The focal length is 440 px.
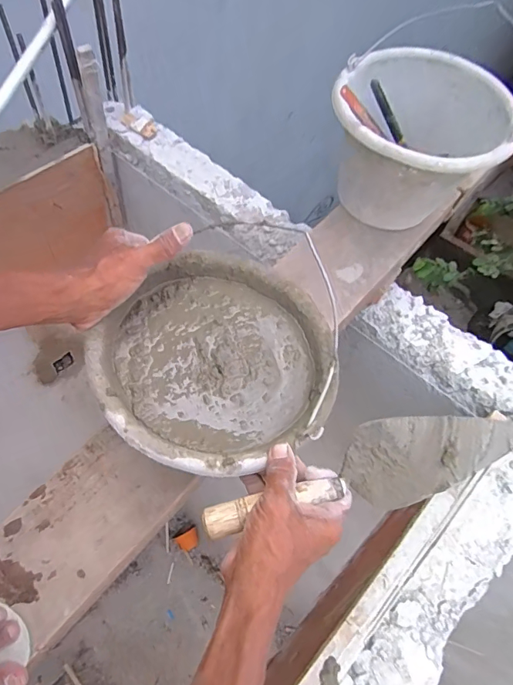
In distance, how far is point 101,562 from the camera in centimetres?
47.1

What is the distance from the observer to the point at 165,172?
3.154ft

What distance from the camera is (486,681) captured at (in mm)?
1478

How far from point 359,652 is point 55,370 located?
3.853 ft

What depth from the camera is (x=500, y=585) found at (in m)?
1.09

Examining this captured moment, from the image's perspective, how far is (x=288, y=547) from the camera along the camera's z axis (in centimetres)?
33.0

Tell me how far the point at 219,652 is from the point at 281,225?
78.1 centimetres

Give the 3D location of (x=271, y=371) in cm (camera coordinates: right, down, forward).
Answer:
(1.5, 3.3, 46.3)

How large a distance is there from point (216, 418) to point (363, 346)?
518 millimetres

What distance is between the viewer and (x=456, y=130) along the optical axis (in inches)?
29.94

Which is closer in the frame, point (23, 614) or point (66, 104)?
point (23, 614)

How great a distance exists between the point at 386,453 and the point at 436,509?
0.30m

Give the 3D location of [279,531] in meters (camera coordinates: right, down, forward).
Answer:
(0.018, 0.150, 0.335)

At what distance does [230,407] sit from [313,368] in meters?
0.10

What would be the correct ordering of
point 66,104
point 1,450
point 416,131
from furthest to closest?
point 1,450, point 66,104, point 416,131

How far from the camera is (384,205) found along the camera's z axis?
727 millimetres

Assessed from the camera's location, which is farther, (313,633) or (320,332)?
(313,633)

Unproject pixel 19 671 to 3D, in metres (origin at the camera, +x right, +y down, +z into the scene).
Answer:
(-0.246, 0.342, 0.393)

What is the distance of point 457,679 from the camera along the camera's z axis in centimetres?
160.8

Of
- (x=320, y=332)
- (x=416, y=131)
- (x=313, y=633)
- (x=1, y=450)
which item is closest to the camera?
(x=320, y=332)

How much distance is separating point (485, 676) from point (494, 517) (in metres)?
1.27

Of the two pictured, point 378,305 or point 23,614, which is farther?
point 378,305

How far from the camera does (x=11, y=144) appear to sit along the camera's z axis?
90.3cm
